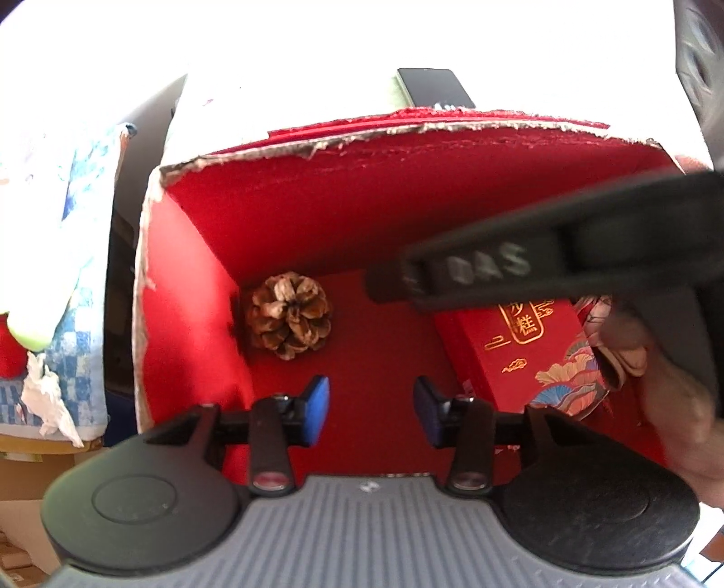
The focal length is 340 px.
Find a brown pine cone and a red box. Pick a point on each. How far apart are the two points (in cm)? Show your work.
Brown pine cone: at (290, 311), depth ≈ 18.2 cm
Red box: at (514, 356), depth ≈ 17.4 cm
Difference in the image plane ≈ 12.6 cm
Depth difference = 18.2 − 17.4 = 0.8 cm
Distance = √(difference in the image plane² + depth difference²) = √(12.6² + 0.8²) = 12.6 cm
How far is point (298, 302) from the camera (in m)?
0.189
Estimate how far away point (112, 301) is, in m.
0.365
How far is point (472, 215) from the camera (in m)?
0.197
